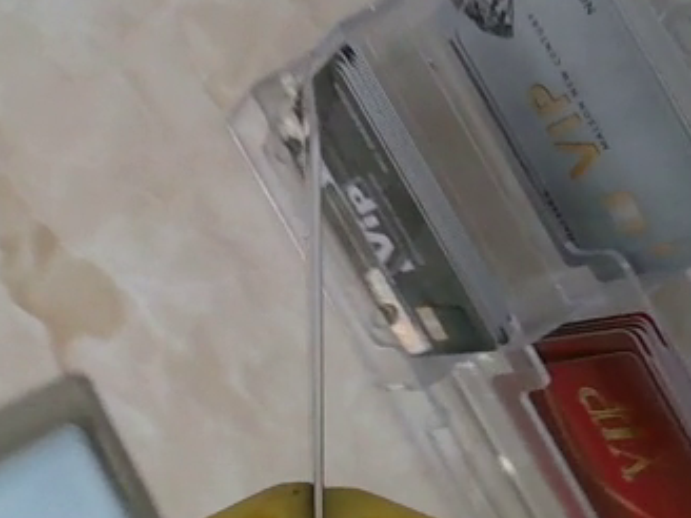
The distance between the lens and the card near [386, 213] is 23.1 centimeters.
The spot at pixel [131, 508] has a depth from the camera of 24.8 centimeters.
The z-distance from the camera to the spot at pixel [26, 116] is 24.7 centimeters.
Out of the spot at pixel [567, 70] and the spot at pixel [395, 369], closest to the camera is the spot at pixel [567, 70].
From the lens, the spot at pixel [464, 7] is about 21.5 centimeters away.
